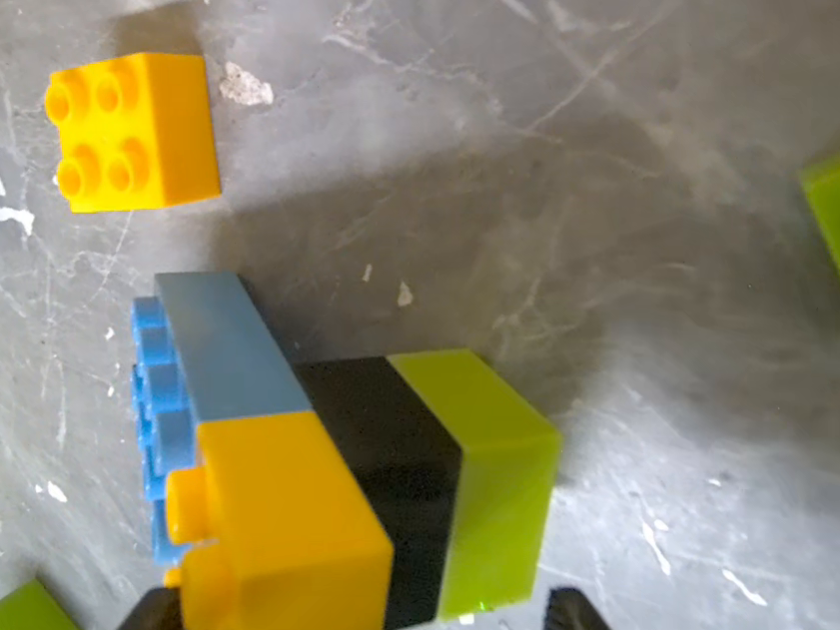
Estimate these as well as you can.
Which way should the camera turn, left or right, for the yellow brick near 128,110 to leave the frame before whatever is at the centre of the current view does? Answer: right
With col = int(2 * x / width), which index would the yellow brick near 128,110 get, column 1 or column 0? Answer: column 0
